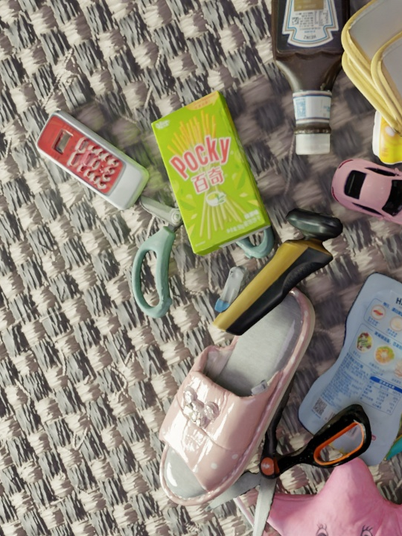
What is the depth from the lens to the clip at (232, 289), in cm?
76.0
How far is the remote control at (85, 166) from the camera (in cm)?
77.5
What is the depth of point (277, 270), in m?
0.673
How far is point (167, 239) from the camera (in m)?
0.741
